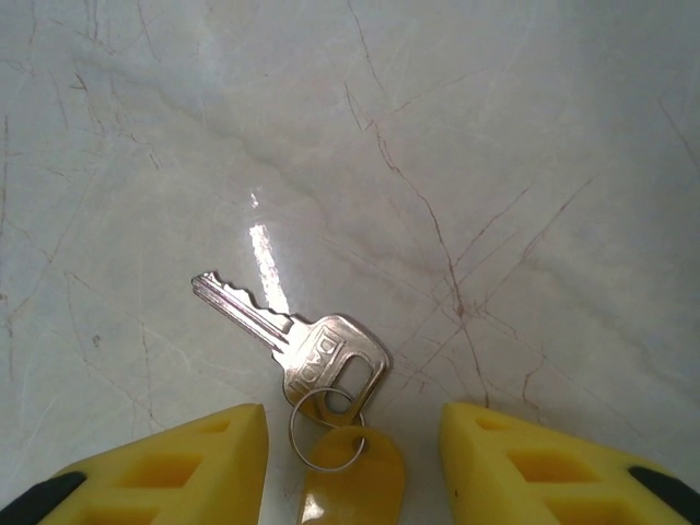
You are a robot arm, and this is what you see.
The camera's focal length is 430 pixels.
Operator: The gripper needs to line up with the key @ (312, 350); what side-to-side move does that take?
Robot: 0.9 cm to the left
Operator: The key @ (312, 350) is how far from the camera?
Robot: 10.1 cm
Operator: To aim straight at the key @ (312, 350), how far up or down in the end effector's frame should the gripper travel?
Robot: 1.0 cm up
